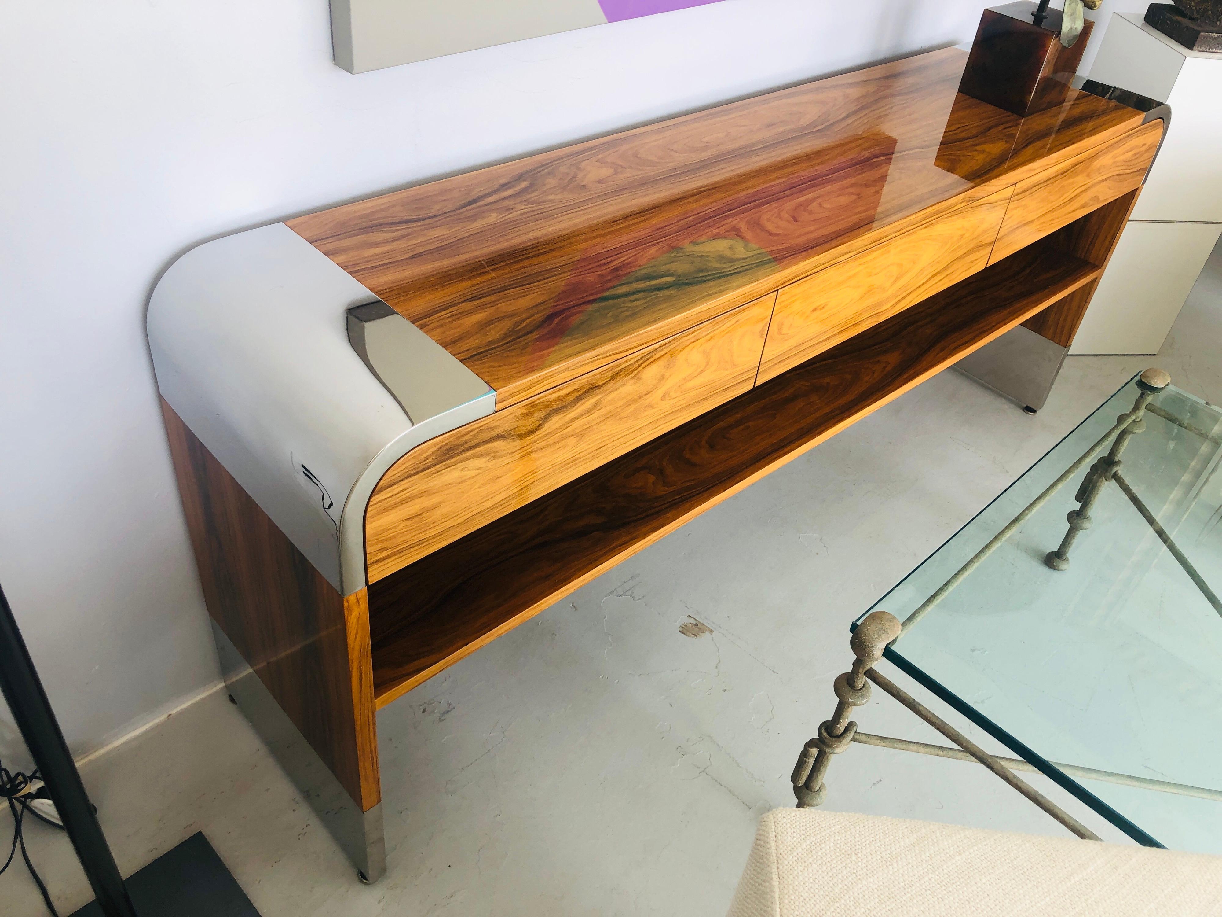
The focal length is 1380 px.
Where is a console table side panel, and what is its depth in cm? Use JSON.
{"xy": [283, 618], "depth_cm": 181.9}
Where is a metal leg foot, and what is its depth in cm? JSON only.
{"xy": [306, 767], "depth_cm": 204.3}
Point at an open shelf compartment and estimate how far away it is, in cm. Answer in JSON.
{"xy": [687, 470], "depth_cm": 215.0}
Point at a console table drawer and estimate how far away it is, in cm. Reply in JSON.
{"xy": [556, 437], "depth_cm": 173.2}
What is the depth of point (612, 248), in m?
1.910
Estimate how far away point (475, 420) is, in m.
1.613
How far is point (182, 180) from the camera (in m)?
1.762
